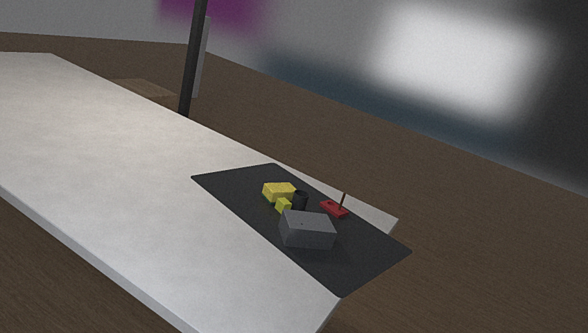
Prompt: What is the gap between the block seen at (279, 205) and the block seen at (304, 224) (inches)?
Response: Around 2.2 inches.

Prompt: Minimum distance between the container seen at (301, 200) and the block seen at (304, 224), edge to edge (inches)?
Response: Around 3.0 inches.

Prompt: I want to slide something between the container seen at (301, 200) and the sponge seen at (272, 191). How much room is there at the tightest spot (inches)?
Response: Around 0.3 inches.

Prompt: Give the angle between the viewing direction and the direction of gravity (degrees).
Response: Around 68°.

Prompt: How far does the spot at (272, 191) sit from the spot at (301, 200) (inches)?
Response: Around 3.2 inches.

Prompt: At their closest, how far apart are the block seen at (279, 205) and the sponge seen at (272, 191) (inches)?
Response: Around 0.6 inches.

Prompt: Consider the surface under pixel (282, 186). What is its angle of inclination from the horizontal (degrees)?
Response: Around 0°.

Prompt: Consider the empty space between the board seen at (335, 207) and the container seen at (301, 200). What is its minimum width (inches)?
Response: Around 2.6 inches.

